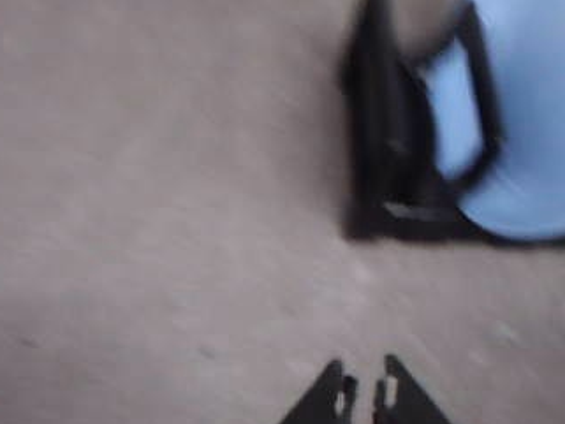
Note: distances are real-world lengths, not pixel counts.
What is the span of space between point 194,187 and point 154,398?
111mm

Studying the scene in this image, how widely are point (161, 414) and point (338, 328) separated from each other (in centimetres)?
8.9

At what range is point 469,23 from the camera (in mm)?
404

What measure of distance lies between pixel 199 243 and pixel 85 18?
15.9 cm

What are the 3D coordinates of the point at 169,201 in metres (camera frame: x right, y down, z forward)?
(-0.055, -0.005, 0.402)

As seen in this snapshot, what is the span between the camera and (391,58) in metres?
0.374

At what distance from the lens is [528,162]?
0.397 m

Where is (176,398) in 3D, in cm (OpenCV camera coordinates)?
(-4.4, 7.9, 34.9)

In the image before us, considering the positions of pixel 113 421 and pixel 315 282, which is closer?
pixel 113 421

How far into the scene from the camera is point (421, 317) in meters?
0.387

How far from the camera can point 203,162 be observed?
0.419 m

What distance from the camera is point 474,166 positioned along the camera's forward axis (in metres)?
0.376

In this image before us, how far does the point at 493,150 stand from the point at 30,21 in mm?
263

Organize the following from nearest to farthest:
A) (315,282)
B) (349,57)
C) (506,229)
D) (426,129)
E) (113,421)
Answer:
(113,421) → (506,229) → (315,282) → (426,129) → (349,57)

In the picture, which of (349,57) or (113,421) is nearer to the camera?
(113,421)

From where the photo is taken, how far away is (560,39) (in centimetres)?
39.9

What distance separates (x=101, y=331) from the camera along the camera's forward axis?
36.0cm

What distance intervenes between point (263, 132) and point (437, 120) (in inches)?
3.74

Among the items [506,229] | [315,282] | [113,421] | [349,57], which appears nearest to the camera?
[113,421]

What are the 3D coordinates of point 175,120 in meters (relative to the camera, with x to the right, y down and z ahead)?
(-0.057, -0.049, 0.431)

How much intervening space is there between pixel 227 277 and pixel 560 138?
0.176 metres

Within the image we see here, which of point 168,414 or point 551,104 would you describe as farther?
point 551,104

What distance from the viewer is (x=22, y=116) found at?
417 millimetres
